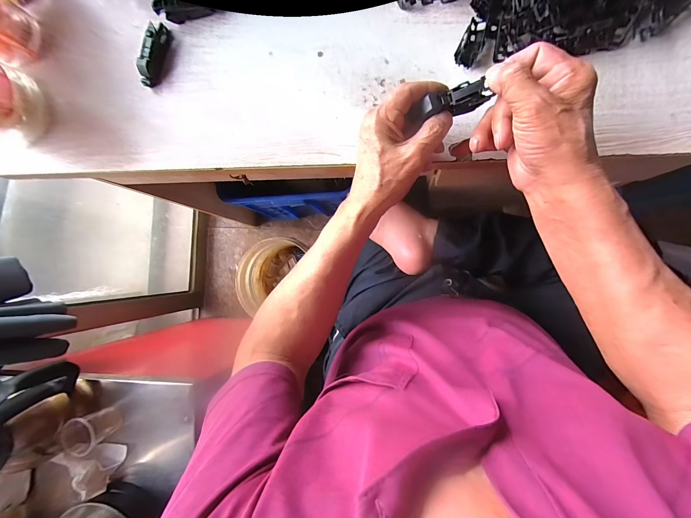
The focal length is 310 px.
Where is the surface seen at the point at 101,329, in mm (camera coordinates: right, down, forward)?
(-866, 251, 1084)

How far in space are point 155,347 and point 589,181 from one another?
3.972 ft

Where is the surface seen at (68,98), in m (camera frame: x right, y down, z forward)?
(-0.383, -0.222, 0.423)

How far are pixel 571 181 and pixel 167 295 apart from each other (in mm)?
1215

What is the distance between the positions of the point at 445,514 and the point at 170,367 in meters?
1.185

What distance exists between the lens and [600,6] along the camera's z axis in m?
0.296

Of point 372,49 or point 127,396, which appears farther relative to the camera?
point 127,396

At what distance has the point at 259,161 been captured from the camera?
0.379 m

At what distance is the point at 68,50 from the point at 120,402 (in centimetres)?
52.1

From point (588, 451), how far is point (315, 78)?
1.410 ft

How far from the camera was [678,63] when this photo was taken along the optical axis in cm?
31.3

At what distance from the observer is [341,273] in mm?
339

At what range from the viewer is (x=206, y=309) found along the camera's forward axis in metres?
1.222

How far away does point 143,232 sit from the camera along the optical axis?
1163 mm

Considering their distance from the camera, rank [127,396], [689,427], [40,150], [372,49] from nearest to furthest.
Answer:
[689,427]
[372,49]
[40,150]
[127,396]

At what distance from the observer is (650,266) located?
0.764ft

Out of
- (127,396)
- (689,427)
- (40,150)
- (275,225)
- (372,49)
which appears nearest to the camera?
(689,427)

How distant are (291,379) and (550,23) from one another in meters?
0.454

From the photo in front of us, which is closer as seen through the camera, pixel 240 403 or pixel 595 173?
pixel 595 173

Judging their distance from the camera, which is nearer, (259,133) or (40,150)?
(259,133)

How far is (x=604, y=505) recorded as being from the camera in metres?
0.155

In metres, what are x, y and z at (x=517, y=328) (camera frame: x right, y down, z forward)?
(0.187, 0.075, 0.333)

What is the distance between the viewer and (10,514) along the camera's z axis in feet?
1.571
